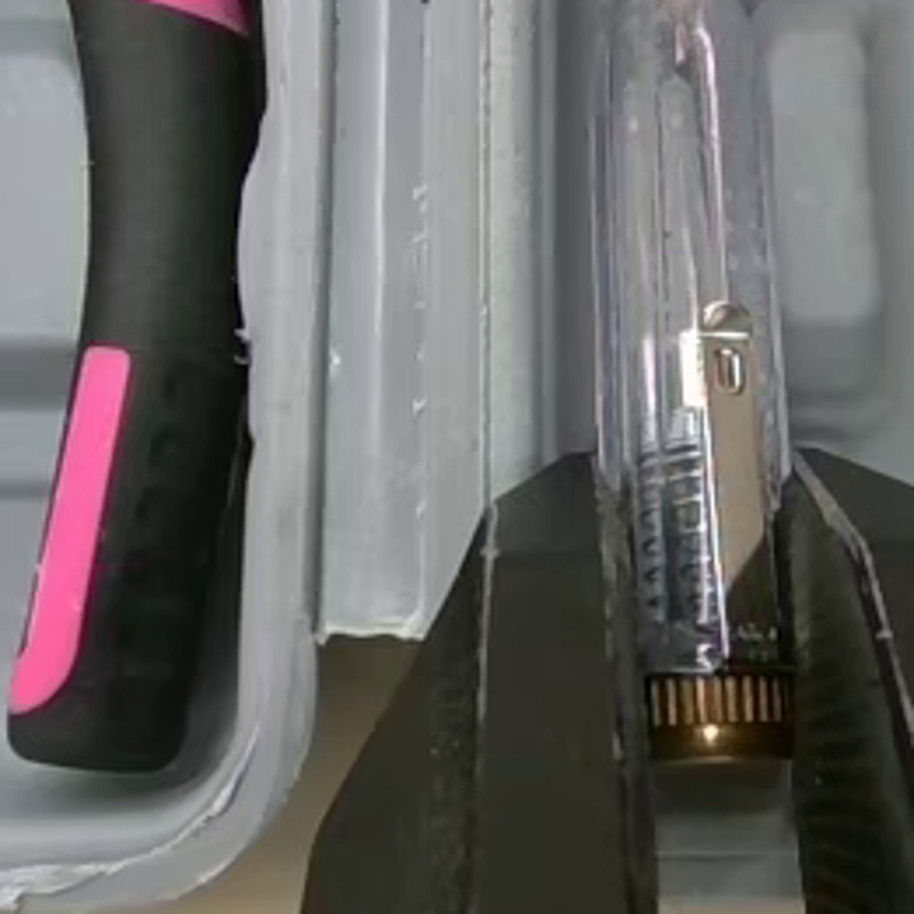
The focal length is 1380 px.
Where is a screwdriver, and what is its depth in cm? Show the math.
Position in the image: (667, 82)
Endpoints: (598, 159), (769, 155)
Span in pixels = √((769 − 598)² + (159 − 155)²) = 171 px
Physical span ≈ 1.3 cm
Distance = focal length × physical span ÷ span in pixels = 1380 × 1.3 ÷ 171 = 10.5 cm
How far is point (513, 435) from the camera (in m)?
0.101
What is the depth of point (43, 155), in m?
0.115
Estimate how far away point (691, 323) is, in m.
0.101
